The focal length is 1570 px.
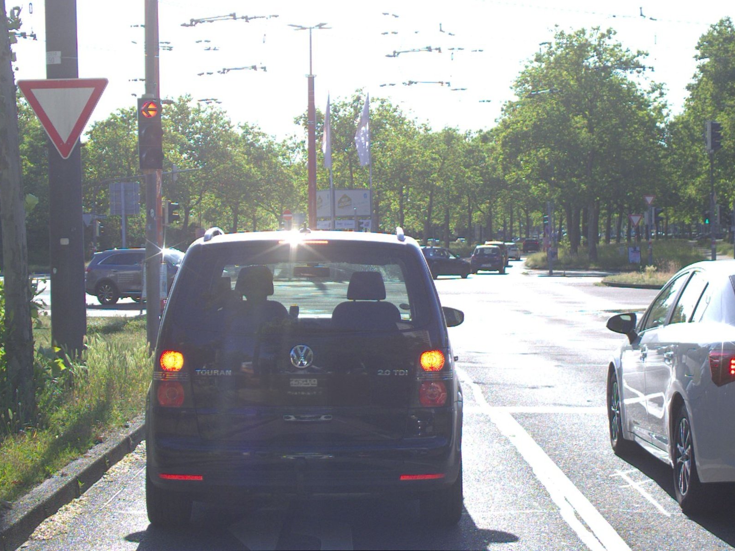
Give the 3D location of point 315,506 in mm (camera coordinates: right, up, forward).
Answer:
(-278, -1224, 8381)

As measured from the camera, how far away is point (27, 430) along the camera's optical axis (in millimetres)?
11763

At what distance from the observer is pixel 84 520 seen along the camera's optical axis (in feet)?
29.1

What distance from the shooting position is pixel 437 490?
8003mm

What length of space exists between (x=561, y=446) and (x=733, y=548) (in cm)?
423

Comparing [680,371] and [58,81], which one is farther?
[58,81]

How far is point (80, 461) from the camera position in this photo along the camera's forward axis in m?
10.4

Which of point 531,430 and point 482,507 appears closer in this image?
point 482,507

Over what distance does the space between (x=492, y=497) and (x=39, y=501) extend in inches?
112

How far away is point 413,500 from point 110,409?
17.7ft

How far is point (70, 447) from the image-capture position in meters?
10.8

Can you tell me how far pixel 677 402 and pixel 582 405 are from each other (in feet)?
19.5

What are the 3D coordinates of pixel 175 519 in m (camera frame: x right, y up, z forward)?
(-1.02, -1.29, 8.34)

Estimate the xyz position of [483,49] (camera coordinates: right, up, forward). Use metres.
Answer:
(3.01, 5.80, 40.72)

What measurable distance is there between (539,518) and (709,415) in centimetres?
113

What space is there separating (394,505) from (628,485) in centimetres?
257

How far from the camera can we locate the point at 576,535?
8.47m

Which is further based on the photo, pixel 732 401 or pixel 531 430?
pixel 531 430

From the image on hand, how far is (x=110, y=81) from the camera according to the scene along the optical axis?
1450cm

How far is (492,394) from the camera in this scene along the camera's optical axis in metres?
16.6

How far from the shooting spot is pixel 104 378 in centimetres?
1357

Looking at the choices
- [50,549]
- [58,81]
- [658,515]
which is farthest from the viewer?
[58,81]

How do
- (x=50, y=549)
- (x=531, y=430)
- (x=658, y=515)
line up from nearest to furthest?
1. (x=50, y=549)
2. (x=658, y=515)
3. (x=531, y=430)
